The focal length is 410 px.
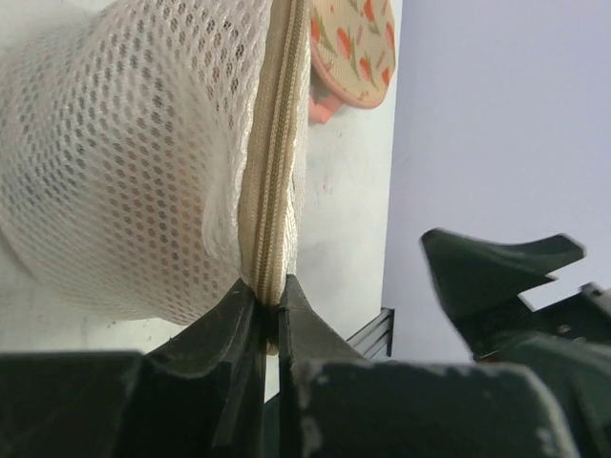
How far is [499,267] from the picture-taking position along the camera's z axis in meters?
0.27

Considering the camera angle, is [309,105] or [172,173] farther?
[309,105]

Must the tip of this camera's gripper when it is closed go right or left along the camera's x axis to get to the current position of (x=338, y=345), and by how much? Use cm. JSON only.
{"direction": "right", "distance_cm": 1.9}

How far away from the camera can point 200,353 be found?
0.07 meters

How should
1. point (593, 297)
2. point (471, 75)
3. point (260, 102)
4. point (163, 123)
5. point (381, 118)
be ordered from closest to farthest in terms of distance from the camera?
point (260, 102)
point (163, 123)
point (593, 297)
point (381, 118)
point (471, 75)

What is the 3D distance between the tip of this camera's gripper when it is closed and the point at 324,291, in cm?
36.7

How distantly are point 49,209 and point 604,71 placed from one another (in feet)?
2.39

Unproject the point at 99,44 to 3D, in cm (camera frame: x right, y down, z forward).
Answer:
(-7.2, -6.4, 14.0)

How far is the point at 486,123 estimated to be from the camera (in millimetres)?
685

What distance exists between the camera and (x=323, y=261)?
0.50 m

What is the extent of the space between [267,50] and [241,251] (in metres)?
0.06

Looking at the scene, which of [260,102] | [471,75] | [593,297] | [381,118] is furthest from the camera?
[471,75]

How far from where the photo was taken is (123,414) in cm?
3.2

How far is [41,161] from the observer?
0.16m

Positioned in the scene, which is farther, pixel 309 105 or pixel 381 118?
pixel 381 118

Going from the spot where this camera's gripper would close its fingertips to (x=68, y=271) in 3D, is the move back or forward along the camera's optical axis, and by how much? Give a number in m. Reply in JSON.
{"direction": "forward", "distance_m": 0.032}

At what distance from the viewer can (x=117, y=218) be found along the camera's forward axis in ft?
0.51

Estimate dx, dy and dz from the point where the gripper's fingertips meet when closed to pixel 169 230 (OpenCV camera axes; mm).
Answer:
(-38, -18, 2)

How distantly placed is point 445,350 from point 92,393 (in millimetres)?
790

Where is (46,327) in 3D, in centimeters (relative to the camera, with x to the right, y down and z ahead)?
(-13.4, 5.1, 20.5)

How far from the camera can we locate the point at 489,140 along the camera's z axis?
0.69 m

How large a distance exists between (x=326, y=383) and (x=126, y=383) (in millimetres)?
16

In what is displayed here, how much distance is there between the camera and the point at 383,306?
0.79 meters

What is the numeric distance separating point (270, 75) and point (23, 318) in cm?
17.5

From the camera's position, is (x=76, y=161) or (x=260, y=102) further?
(x=76, y=161)

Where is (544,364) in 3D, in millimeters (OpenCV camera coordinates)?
(103, 58, 180)

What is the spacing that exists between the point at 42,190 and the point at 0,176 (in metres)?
0.03
